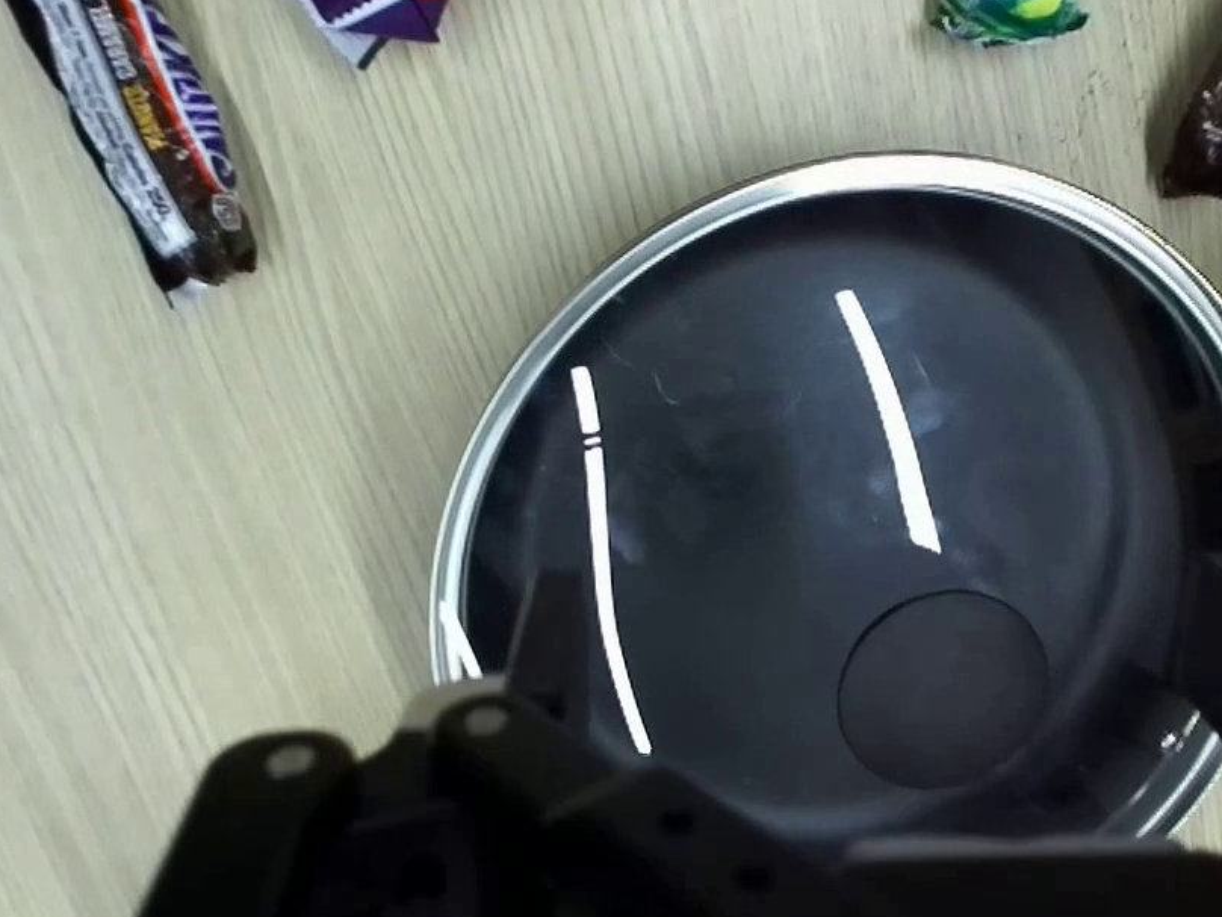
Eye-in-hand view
The round black knob less wide than 0.1m? Yes
Camera-to-round black knob range? 0.293m
